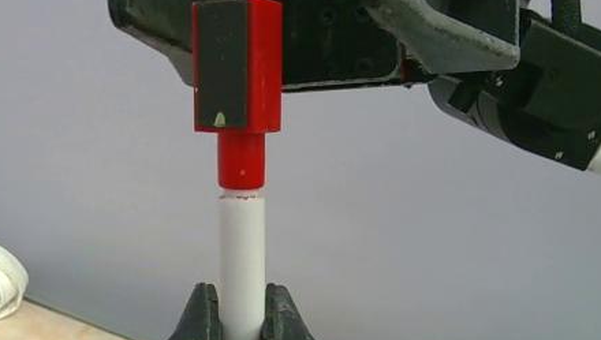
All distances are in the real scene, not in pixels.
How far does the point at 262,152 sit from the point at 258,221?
0.014 m

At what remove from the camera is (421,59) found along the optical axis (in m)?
0.130

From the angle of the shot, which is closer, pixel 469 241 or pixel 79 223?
pixel 469 241

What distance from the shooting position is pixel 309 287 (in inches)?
29.32

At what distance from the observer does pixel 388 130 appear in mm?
692

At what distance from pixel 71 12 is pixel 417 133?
44.0 centimetres

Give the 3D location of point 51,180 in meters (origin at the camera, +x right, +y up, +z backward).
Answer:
(-0.336, -0.014, -0.769)

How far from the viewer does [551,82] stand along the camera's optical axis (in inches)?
10.06

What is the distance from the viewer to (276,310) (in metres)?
0.119

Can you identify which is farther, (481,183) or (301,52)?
(481,183)

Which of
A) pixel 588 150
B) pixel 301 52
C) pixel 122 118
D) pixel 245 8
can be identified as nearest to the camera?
pixel 245 8

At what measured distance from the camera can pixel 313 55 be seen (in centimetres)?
17.2

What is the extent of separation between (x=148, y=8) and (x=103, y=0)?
25.97 inches

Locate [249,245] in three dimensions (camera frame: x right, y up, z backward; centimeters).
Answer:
(-1.0, -1.5, -11.4)

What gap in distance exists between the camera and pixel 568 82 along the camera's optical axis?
25.7 cm

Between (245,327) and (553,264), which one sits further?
(553,264)

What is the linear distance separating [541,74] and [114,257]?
2.136ft

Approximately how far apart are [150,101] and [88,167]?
0.127 m

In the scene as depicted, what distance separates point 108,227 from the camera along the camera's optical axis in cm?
77.0

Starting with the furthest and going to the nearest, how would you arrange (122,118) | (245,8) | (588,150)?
(122,118)
(588,150)
(245,8)

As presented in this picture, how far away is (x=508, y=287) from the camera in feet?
2.317

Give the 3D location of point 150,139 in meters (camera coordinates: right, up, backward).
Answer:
(-0.190, 0.037, -0.737)

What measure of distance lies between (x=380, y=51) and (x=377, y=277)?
1.948 ft
